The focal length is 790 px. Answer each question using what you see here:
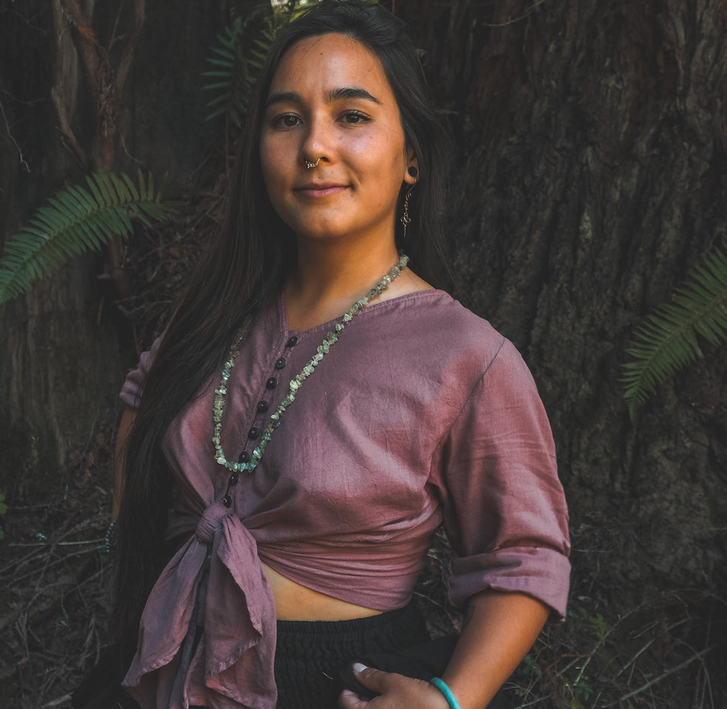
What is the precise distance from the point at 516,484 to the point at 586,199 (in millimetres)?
1307

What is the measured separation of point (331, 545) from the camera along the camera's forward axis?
1.49 metres

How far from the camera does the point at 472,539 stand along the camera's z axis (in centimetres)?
151

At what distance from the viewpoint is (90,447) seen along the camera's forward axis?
10.7 ft

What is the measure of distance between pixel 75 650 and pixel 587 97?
2596 millimetres

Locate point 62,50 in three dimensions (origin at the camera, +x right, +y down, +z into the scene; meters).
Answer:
(-1.12, -1.13, 2.94)

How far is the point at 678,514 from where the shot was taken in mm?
2356

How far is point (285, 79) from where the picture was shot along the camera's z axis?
1647 mm

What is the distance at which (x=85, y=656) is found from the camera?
9.21 ft

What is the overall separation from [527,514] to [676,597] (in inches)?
46.1

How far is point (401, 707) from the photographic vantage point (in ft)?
4.40

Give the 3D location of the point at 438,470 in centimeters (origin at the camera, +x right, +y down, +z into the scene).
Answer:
(14, 22, 152)

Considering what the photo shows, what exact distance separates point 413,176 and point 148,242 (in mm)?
1826

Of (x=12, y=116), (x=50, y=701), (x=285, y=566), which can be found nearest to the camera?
(x=285, y=566)

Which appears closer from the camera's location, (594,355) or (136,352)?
(594,355)

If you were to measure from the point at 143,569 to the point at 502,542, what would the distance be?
2.78 feet

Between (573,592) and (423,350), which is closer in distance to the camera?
(423,350)

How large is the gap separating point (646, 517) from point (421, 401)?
1.26 m

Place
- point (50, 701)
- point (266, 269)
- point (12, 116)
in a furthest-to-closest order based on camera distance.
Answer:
1. point (12, 116)
2. point (50, 701)
3. point (266, 269)

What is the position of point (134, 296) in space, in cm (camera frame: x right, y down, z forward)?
(-96, -24, 329)

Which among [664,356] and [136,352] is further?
[136,352]

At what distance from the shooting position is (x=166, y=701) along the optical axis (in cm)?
150

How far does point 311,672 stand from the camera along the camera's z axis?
1484 millimetres
